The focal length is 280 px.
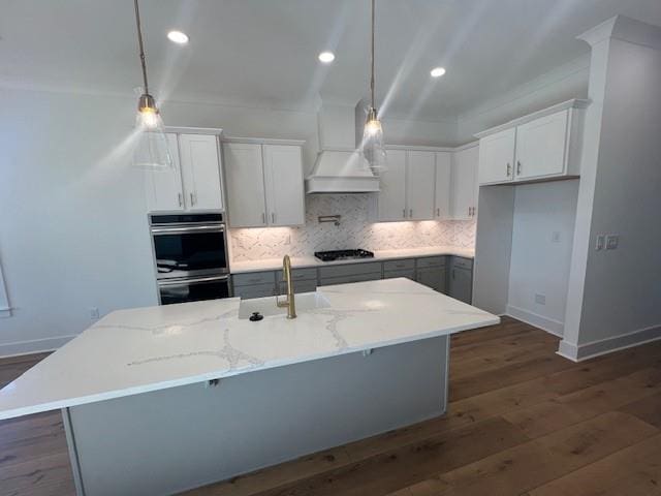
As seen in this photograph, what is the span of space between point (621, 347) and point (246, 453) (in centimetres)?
370

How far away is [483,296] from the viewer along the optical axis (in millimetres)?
3738

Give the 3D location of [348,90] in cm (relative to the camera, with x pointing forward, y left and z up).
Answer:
(333, -21, 184)

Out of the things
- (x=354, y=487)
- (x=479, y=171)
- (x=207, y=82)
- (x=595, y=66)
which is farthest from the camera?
(x=479, y=171)

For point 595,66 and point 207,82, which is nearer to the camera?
point 595,66

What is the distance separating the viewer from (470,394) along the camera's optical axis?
2.31m

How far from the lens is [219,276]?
123 inches

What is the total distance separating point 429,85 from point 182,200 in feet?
10.0

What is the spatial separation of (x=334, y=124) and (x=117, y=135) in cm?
250

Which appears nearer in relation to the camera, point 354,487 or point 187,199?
point 354,487

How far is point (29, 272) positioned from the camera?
310 centimetres

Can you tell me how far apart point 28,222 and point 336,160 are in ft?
11.3

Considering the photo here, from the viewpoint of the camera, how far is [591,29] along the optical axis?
2.33m

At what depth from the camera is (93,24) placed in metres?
2.08

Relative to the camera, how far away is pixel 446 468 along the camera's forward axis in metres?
1.67

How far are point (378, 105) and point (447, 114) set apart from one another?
1.20 meters

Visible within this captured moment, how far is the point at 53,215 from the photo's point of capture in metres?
3.11

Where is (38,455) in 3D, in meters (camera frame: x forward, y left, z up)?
(1.85, 1.90, -1.35)

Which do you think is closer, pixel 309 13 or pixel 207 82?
pixel 309 13

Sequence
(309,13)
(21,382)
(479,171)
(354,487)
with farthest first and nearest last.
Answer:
(479,171)
(309,13)
(354,487)
(21,382)

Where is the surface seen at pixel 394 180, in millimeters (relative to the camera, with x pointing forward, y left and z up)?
(3994, -891, 949)

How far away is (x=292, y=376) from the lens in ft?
5.40

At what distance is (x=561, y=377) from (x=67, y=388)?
340 cm
